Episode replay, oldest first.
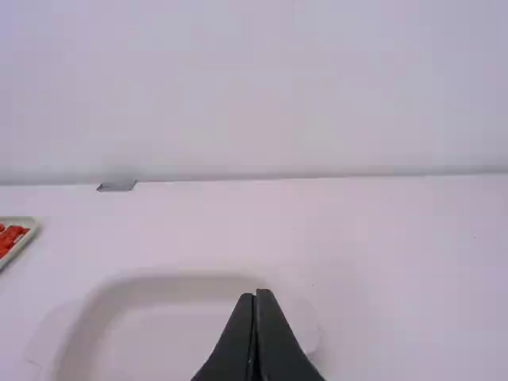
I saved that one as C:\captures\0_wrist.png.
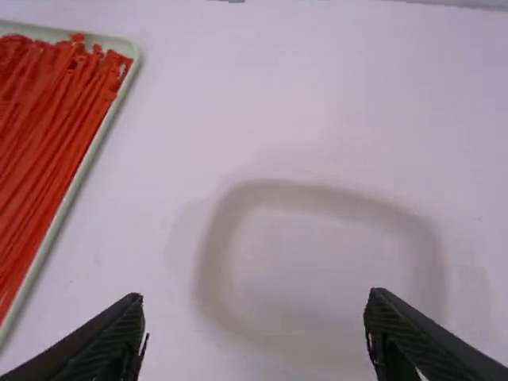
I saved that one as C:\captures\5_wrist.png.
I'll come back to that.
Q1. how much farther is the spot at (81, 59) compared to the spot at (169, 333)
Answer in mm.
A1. 103 mm

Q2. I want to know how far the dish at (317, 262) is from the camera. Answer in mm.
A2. 272 mm

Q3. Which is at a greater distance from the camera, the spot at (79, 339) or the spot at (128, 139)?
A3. The spot at (128, 139)

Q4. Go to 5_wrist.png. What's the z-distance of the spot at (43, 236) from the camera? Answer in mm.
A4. 295 mm

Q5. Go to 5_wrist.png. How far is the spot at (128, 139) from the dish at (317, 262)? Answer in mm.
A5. 233 mm

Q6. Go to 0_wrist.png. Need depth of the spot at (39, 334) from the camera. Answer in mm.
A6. 260 mm

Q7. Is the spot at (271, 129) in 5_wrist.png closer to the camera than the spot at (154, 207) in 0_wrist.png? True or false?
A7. True

